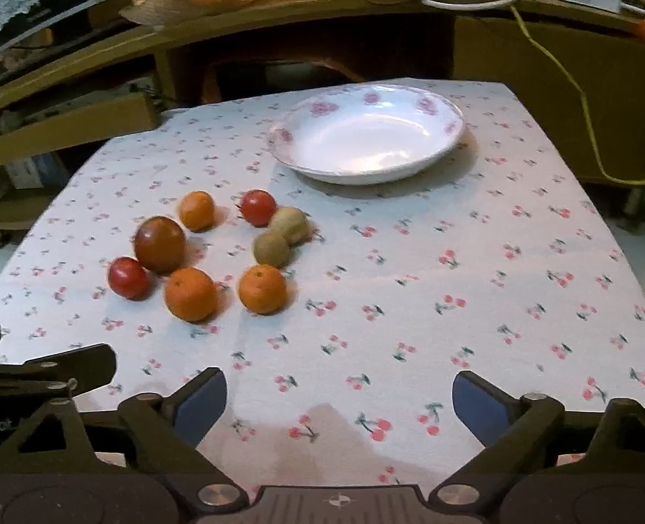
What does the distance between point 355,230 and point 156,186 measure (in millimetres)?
232

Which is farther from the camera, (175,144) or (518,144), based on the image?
(175,144)

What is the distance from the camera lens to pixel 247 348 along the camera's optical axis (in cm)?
24.4

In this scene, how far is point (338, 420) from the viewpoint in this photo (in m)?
0.200

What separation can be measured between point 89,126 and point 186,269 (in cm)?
44.5

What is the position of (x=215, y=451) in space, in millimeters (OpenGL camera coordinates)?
(-58, -100, -196)

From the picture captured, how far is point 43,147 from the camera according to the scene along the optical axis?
0.575 meters

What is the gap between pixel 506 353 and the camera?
0.209 meters

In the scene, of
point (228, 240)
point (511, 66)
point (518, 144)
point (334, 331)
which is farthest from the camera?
point (511, 66)

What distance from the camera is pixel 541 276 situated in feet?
0.789

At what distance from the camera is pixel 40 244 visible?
0.365 meters

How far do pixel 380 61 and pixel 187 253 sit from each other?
1.412 ft

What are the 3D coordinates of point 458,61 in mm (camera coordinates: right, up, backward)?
(178, 269, -477)

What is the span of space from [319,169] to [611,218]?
2.120 feet

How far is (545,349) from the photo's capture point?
204 millimetres

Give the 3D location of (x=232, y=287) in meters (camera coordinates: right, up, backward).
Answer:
(-0.063, -0.018, -0.284)

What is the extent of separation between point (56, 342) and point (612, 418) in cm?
33.7

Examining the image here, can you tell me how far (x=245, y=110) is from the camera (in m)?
0.510

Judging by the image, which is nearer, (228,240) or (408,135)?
(228,240)

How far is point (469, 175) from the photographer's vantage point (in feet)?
1.096

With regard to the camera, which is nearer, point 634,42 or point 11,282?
point 11,282

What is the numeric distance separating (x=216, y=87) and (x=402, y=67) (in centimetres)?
28.6

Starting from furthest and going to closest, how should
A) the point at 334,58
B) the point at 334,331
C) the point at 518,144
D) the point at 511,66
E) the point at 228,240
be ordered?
the point at 334,58
the point at 511,66
the point at 518,144
the point at 228,240
the point at 334,331
